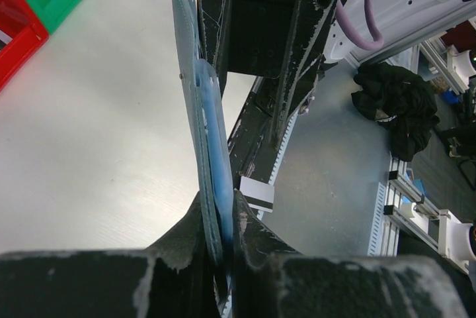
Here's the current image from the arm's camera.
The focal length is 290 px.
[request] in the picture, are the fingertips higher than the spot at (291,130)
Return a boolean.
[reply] False.
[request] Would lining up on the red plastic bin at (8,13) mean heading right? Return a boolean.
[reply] False
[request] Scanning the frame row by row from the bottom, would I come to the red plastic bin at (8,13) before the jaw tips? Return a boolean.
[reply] False.
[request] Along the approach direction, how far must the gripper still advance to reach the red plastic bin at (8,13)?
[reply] 11.8in.
